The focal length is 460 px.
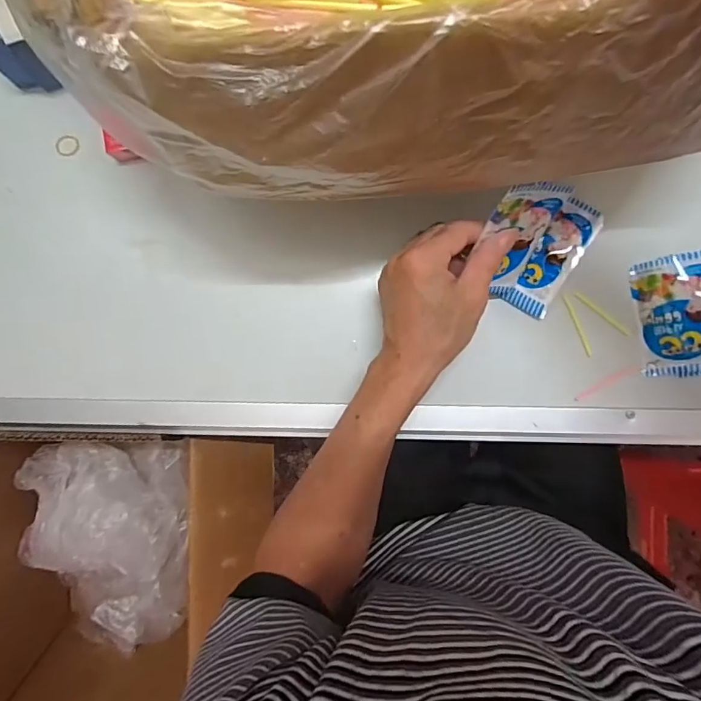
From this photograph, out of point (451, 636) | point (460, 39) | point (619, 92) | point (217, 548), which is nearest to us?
point (460, 39)

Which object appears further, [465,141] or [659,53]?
[465,141]

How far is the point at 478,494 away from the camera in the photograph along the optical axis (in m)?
0.515

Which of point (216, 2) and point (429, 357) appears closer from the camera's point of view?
point (216, 2)

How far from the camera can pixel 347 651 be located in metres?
0.272

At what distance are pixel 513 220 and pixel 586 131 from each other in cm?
9.5

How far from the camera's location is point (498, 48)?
212 mm

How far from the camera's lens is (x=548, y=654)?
255mm

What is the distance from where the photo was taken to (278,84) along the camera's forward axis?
0.216 meters

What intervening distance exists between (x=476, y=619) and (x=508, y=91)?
0.307 metres

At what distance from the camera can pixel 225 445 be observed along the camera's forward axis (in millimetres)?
628

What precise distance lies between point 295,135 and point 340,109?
0.085 ft

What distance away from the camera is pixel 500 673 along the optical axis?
0.773ft

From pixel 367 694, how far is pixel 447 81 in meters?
0.316

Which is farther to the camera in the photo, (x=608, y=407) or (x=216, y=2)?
(x=608, y=407)

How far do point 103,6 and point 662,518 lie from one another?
117.0cm

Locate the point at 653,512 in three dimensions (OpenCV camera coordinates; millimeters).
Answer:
(636, 339, 966)

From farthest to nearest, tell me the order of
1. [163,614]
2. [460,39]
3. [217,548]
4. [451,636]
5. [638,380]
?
[163,614]
[217,548]
[638,380]
[451,636]
[460,39]

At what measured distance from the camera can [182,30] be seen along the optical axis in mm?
212

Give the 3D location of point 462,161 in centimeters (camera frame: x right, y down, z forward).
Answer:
(6.9, -11.6, 28.6)

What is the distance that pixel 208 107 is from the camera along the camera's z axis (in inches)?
8.56

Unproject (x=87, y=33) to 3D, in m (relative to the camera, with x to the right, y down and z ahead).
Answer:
(-0.116, -0.140, 0.207)

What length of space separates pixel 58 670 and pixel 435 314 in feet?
2.555
